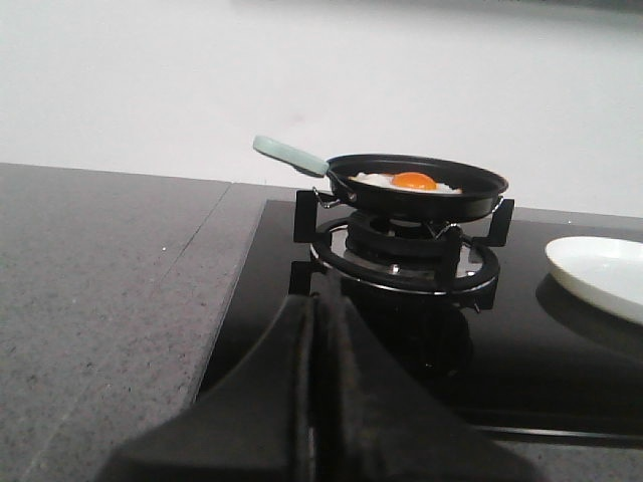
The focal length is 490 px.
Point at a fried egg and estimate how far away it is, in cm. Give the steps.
Position in the image: (405, 181)
Edges: (355, 176), (447, 184)
Size in the image = √((447 - 355)² + (184 - 176)²) = 92 px
Physical size ≈ 9.0 cm
Distance = focal length × physical size / size in the image = 490 × 9.0 / 92 = 47.9 cm
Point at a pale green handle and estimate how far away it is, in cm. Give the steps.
Position in the image: (306, 163)
Edges: (254, 140), (325, 171)
Size in the image = √((325 - 254)² + (171 - 140)²) = 77 px
Physical size ≈ 6.2 cm
Distance = focal length × physical size / size in the image = 490 × 6.2 / 77 = 39.5 cm
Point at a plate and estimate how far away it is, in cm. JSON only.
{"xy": [599, 270], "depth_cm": 48.0}
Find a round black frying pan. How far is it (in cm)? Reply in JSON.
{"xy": [416, 206], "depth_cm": 37.9}
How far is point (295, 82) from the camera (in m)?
0.692
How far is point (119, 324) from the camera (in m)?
0.329
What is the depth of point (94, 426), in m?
0.240
